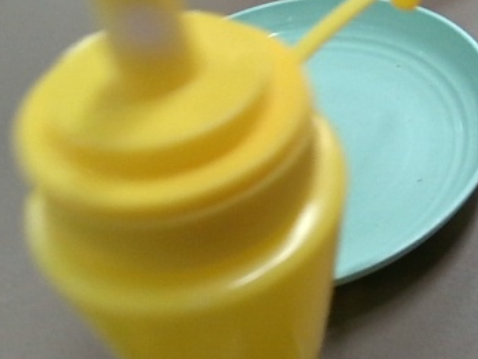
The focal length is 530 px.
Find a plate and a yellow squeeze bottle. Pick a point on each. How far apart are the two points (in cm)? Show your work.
Plate: at (407, 87), depth ≈ 27.7 cm
Yellow squeeze bottle: at (181, 161), depth ≈ 6.3 cm
Gap across the image ≈ 8.5 cm
Depth gap = 27.7 − 6.3 = 21.4 cm
Distance = √(gap across the image² + depth gap²) = √(8.5² + 21.4²) = 23.0 cm
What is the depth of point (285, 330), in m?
0.082
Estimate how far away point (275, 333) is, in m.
0.081
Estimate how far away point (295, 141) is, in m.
0.067
